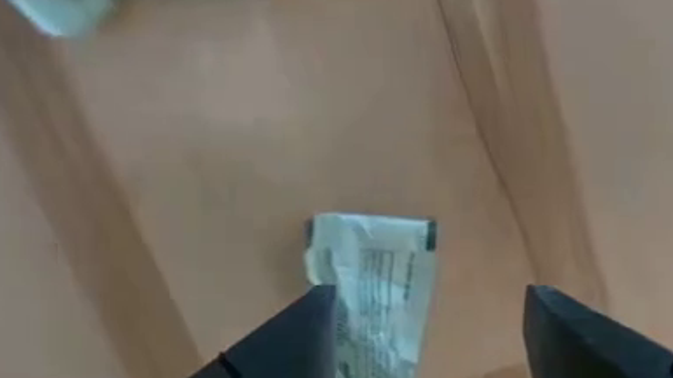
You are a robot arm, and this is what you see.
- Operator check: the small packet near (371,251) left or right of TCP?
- Left, that's it.
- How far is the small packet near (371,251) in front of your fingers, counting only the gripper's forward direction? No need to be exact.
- About 2 centimetres along the axis.
